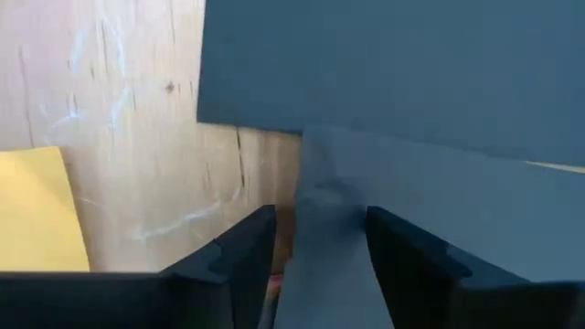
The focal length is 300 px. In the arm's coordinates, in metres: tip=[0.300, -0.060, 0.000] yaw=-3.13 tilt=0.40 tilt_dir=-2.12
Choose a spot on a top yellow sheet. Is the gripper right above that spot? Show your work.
Top yellow sheet: pixel (41, 238)
Where the gripper would land: (322, 219)
Gap right in the picture ≈ -0.094 m
Gap up in the picture ≈ -0.003 m
Picture right, in the arm's axes = (cos(yaw), sin(yaw)) = (cos(-3.13), sin(-3.13)) = (-1.000, -0.012)
Picture up, in the arm's axes = (-sin(yaw), cos(yaw)) = (0.012, -1.000)
Move = gap right · picture right + gap up · picture up = -0.094 · (-1.000, -0.012) + (-0.003) · (0.012, -1.000) = (0.094, 0.004) m
New position = tip + move = (0.300, -0.060) + (0.094, 0.004) = (0.394, -0.056) m
Distance to move = √(0.094² + 0.004²) = 0.094 m
Lined up (within 0.02 m)? 0.094 ≥ 0.02, so no
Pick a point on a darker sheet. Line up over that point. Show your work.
Darker sheet: pixel (453, 73)
Where the gripper would land: (322, 219)
Gap right in the picture ≈ 0.052 m
Gap up in the picture ≈ 0.055 m
Picture right, in the arm's axes = (cos(yaw), sin(yaw)) = (cos(-3.13), sin(-3.13)) = (-1.000, -0.012)
Picture up, in the arm's axes = (-sin(yaw), cos(yaw)) = (0.012, -1.000)
Move = gap right · picture right + gap up · picture up = 0.052 · (-1.000, -0.012) + 0.055 · (0.012, -1.000) = (-0.051, -0.056) m
New position = tip + move = (0.300, -0.060) + (-0.051, -0.056) = (0.249, -0.116) m
Distance to move = √((-0.051)² + (-0.056)²) = 0.076 m
Lined up already (within 0.02 m)? 0.076 ≥ 0.02, so no
